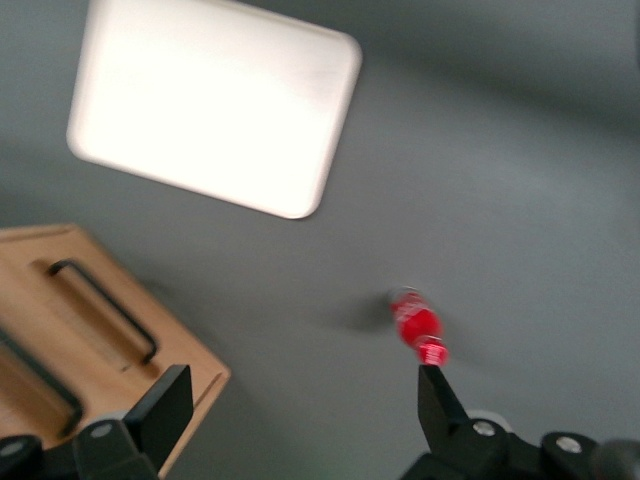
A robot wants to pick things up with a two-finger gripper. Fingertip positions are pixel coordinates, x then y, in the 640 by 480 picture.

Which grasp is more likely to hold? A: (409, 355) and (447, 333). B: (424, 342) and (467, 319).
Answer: A

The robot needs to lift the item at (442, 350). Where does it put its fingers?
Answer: [[404, 352], [447, 328]]

